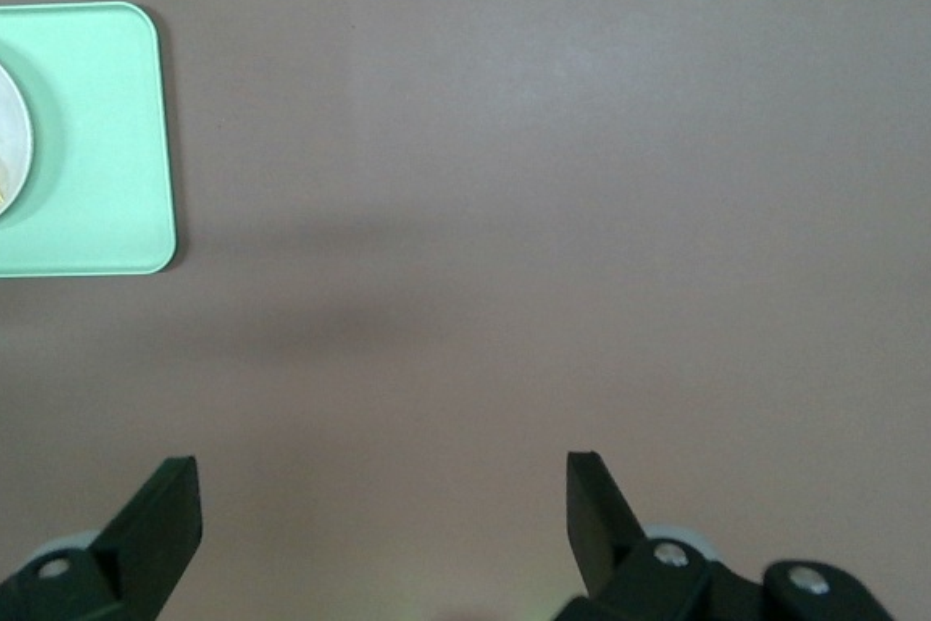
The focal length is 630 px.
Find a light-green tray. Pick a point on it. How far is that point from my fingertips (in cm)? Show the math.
Where the fingertips would meet: pixel (383, 463), depth ≈ 16.4 cm
Light-green tray: pixel (92, 210), depth ≈ 63.0 cm
Forward = object depth − fingertip depth = 63.0 − 16.4 = 46.6 cm
Right of the fingertips ≈ -32.6 cm
Down from the fingertips ≈ -8.6 cm
Straight-line distance = √(forward² + right² + down²) = √(46.6² + (-32.6)² + (-8.6)²) = 57.5 cm
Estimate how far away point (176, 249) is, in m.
0.636
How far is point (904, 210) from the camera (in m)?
0.605
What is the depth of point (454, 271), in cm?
63.0
